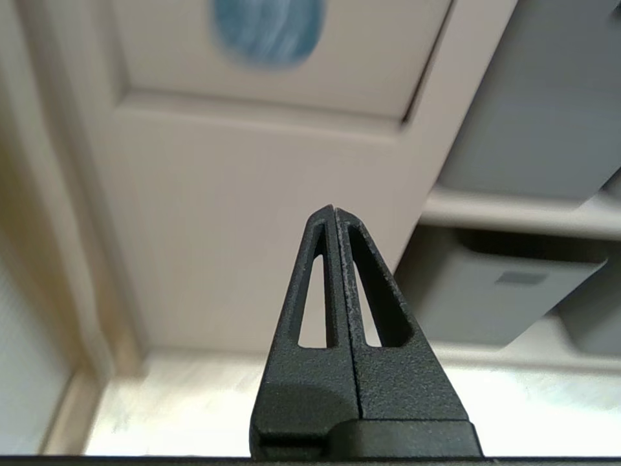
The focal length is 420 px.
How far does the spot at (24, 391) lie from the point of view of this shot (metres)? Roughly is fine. About 0.57 m from the camera.
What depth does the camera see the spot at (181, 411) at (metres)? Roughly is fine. That's 0.78 m.
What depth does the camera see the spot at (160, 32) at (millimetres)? Depth: 388 mm.
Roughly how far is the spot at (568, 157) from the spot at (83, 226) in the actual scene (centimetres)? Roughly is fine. Approximately 61 cm.
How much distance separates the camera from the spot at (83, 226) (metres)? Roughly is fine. Its depth is about 0.52 m.
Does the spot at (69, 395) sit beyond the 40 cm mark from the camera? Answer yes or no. yes
